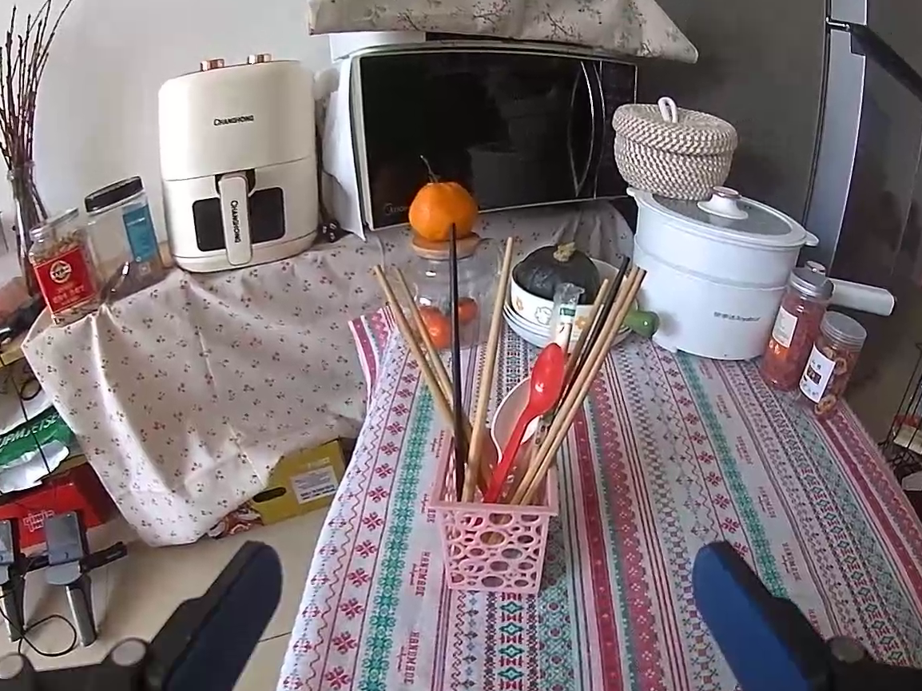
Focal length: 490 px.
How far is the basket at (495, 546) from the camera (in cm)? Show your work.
True size ≈ 7.4 cm
Edge pixels: (431, 508), (547, 530)
Size in the image = √((547 - 431)² + (530 - 508)²) = 118 px
Distance from the camera = focal length × true size / size in the image = 490 × 7.4 / 118 = 30.7 cm
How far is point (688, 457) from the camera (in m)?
0.453
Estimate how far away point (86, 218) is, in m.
0.470
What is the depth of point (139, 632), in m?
0.576
